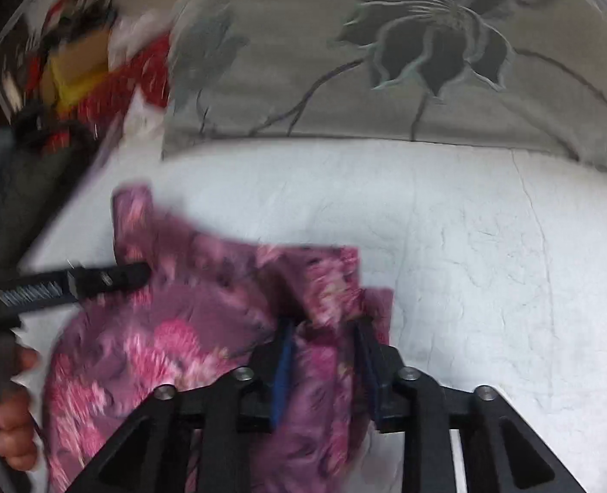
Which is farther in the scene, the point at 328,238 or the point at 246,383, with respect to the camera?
the point at 328,238

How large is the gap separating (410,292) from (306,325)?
0.057 meters

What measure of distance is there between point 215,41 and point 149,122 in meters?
0.318

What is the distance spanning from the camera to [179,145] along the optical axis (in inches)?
11.80

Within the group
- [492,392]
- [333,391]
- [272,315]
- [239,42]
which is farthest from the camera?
[239,42]

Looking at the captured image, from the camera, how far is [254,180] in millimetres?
217

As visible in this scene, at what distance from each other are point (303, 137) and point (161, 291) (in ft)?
0.627

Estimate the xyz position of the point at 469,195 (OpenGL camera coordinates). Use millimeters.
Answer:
(113, 36, -154)

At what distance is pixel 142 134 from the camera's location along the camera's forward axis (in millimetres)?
446

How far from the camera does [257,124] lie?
0.252 meters

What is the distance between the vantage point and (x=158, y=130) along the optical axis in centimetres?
44.4

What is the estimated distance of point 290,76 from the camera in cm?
21.9

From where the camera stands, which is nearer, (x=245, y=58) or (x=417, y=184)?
(x=417, y=184)

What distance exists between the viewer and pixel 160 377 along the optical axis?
10.3 centimetres

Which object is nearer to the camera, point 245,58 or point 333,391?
point 333,391

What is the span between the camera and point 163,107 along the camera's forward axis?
0.454 metres

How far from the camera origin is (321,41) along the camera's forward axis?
0.192m

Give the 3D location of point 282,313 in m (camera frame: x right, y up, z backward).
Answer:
(-0.009, -0.030, -0.114)

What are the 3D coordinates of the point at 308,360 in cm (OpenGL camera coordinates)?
(0.2, -4.6, -10.0)

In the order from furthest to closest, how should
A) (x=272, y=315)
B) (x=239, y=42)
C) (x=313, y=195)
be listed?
(x=239, y=42), (x=313, y=195), (x=272, y=315)

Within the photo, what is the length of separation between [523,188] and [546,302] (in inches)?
3.83

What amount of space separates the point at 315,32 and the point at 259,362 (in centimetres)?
26.5

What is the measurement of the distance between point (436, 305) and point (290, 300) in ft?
0.233
